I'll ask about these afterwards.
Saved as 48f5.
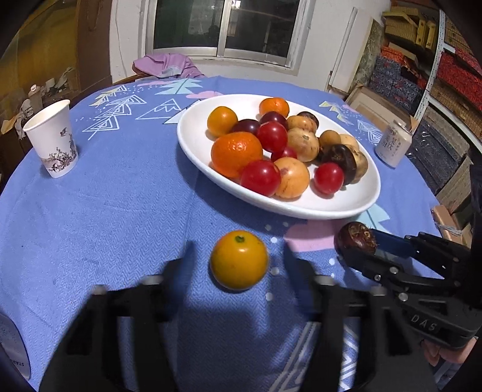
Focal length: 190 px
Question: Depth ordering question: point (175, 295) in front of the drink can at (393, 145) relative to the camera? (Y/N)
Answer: Y

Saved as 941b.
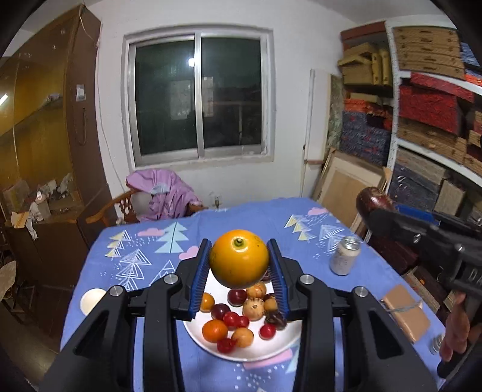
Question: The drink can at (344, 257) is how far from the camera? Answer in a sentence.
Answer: The drink can at (344, 257) is at a depth of 0.376 meters.

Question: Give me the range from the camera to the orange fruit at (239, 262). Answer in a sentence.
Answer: The orange fruit at (239, 262) has a depth from the camera of 0.104 meters.

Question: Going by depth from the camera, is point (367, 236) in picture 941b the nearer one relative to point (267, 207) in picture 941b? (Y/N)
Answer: N

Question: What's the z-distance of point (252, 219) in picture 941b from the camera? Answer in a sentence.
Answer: The range from the camera to point (252, 219) in picture 941b is 0.641 meters.

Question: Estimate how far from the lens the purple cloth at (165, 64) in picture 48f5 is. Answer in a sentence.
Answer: The estimated depth of the purple cloth at (165, 64) in picture 48f5 from the camera is 0.756 meters.

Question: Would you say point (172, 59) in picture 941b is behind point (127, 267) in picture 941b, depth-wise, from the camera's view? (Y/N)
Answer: Y

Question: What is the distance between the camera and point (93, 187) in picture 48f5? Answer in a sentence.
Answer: From where the picture was taken, point (93, 187) in picture 48f5 is about 0.152 meters away.

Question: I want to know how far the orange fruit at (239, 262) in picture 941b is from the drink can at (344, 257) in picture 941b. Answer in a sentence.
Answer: The actual distance between the orange fruit at (239, 262) in picture 941b and the drink can at (344, 257) in picture 941b is close to 0.386 meters.

